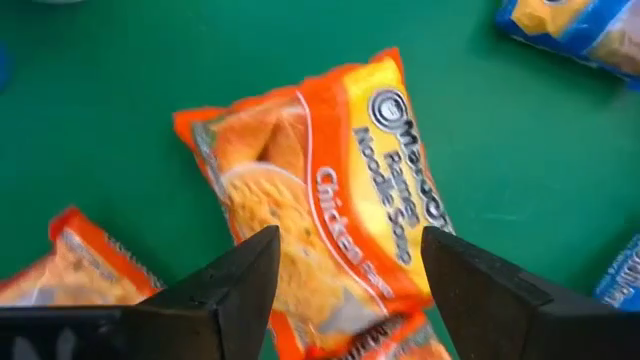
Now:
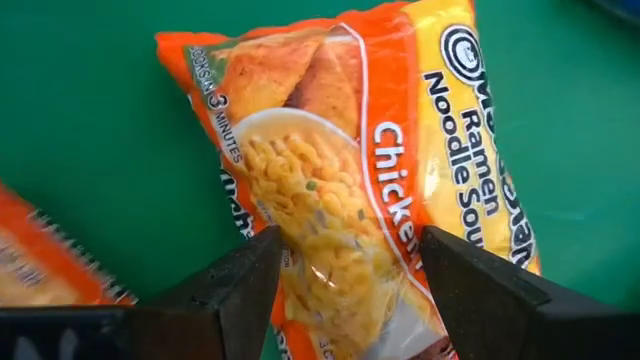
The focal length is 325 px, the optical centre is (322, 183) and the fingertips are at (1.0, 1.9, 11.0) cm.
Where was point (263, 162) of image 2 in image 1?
[241, 199]
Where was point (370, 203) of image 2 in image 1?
[315, 224]
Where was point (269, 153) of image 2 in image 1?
[245, 193]
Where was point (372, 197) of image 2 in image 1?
[317, 220]
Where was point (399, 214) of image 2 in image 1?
[337, 231]
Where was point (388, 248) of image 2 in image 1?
[330, 255]
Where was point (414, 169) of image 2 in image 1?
[347, 199]
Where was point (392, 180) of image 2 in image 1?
[331, 207]
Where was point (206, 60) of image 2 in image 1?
[204, 132]
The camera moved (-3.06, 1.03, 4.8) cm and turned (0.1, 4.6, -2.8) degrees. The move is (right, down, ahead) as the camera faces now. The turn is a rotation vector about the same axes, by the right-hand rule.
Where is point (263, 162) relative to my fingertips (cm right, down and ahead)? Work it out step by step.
In image 1: (241, 199)
Lens distortion: small
With the camera's turn undone = (241, 199) rotated by (-0.1, -4.6, 2.8) degrees = (212, 195)
Parallax in x = 212 - 263 = -51 px
Pixels from centre = 212 - 322 = -110 px
Depth = (focal length × move right - pixels from centre × move ahead) / parallax = (325 × (-3.06) - (-110) × 4.8) / (-51) = (-994.5 - (-528)) / (-51) = -466.5 / (-51) = 9.1 cm
Right of the camera = (x - centre x) × depth / focal length = (263 - 322) × 9.1 / 325 = -1.7 cm
Down from the camera = (y - centre y) × depth / focal length = (162 - 183) × 9.1 / 325 = -0.6 cm
Offset = (right, down, depth) - fingertips = (-1.7, -0.6, 9.1) - (1.0, 1.9, 11.0) = (-2.7, -2.5, -1.9) cm
Would closing now pinch that exact spot? no
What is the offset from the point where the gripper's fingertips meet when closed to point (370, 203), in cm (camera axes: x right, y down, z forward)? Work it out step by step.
In image 1: (315, 224)
Lens distortion: small
With the camera's turn undone = (315, 224) rotated by (-0.1, -4.6, 2.8) degrees = (287, 224)
Parallax in x = 287 - 370 = -83 px
Pixels from centre = 287 - 322 = -35 px
Depth = (focal length × move right - pixels from centre × move ahead) / parallax = (325 × (-3.06) - (-35) × 4.8) / (-83) = (-994.5 - (-168)) / (-83) = -826.5 / (-83) = 10.0 cm
Right of the camera = (x - centre x) × depth / focal length = (370 - 322) × 10.0 / 325 = 1.5 cm
Down from the camera = (y - centre y) × depth / focal length = (203 - 183) × 10.0 / 325 = 0.6 cm
Offset = (right, down, depth) - fingertips = (1.5, 0.6, 10.0) - (1.0, 1.9, 11.0) = (0.5, -1.3, -1.0) cm
Would closing now pinch that exact spot? maybe
